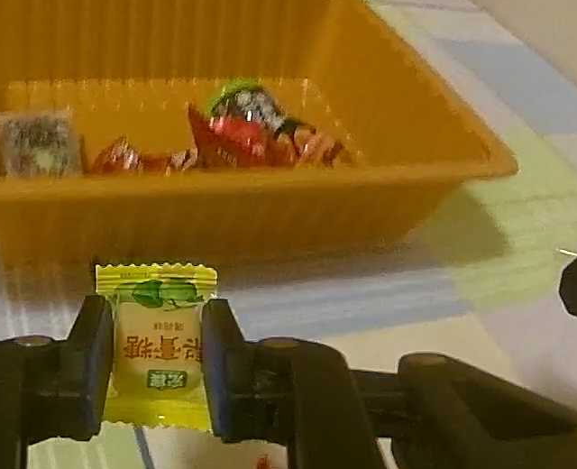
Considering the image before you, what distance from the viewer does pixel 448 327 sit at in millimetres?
323

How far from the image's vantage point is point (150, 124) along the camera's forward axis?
390mm

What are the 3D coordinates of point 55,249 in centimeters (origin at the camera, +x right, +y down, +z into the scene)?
(-10.0, 0.8, 28.0)

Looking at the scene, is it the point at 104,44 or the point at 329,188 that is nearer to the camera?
the point at 329,188

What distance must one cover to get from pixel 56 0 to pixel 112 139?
0.316 feet

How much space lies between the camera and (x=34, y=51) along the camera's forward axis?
38.3 centimetres

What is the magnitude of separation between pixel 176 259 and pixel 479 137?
0.164 m

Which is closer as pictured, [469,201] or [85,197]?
[85,197]

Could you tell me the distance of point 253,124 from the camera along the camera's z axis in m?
0.338

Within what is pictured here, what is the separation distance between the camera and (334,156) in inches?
14.59

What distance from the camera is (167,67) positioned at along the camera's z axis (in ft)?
1.390

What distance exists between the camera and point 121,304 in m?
0.147

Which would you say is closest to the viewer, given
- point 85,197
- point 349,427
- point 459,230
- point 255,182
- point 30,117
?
point 349,427

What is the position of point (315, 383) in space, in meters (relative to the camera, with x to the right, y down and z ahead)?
(0.004, 0.021, 0.094)

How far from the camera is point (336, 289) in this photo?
0.325 m

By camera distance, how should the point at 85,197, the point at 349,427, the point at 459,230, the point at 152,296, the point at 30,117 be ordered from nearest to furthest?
the point at 349,427, the point at 152,296, the point at 85,197, the point at 30,117, the point at 459,230

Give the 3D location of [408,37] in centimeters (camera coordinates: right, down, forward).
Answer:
(11.0, -17.0, 57.5)

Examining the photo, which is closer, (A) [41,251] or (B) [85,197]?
(B) [85,197]

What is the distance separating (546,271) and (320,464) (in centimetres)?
33.5

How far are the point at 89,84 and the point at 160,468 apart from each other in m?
0.263

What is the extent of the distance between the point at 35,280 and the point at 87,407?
202 millimetres

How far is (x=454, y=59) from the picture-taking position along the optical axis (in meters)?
0.566
